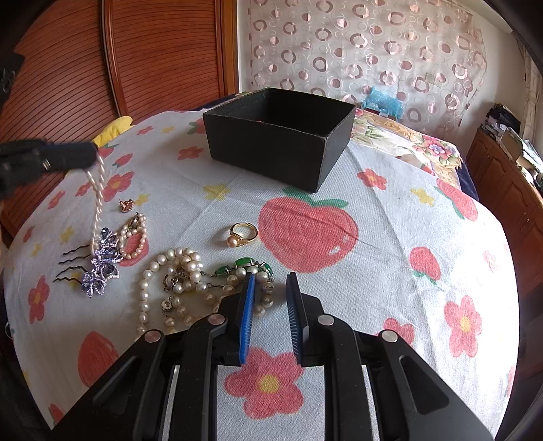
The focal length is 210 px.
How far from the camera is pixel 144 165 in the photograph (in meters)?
0.224

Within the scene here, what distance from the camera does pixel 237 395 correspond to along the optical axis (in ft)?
0.280

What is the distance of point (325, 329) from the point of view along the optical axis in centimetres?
7.2

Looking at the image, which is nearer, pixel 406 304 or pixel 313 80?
pixel 406 304

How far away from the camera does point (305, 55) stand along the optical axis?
1.424 m

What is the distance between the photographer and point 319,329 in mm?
74

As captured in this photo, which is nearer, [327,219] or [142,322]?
[142,322]

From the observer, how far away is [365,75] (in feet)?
4.398

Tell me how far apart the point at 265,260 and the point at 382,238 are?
0.095 m

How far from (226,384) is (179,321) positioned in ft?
0.155

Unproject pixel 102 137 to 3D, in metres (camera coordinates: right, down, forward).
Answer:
(-0.503, -0.273, 0.430)

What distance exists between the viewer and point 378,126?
95.8cm

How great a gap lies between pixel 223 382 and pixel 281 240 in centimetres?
10.3

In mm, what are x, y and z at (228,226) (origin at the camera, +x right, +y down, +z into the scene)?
(-32, -2, 160)

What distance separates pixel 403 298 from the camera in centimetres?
11.9

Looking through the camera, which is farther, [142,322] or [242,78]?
[242,78]

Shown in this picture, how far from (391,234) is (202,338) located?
6.18 inches

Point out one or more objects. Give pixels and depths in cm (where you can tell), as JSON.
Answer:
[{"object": "small rose-gold earring", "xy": [126, 204], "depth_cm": 17.3}, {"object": "long pearl necklace", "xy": [176, 278]}, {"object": "strawberry-print cloth", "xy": [390, 237], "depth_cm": 15.2}, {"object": "gold pearl ring", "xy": [243, 234]}, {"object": "black box", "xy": [282, 136], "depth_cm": 15.5}, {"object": "small pearl bracelet", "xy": [97, 190]}]
